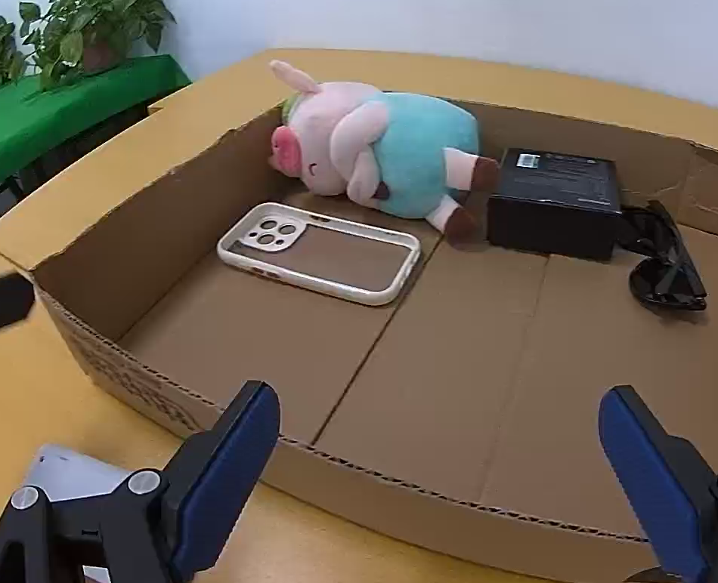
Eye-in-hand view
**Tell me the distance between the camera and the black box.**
Approximately 30.6cm.

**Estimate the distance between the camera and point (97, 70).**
Approximately 102.3cm.

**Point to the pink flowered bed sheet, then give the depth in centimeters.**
Not in the image.

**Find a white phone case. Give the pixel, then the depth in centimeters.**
(320, 251), 35.3cm

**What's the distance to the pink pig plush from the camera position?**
Approximately 34.0cm.

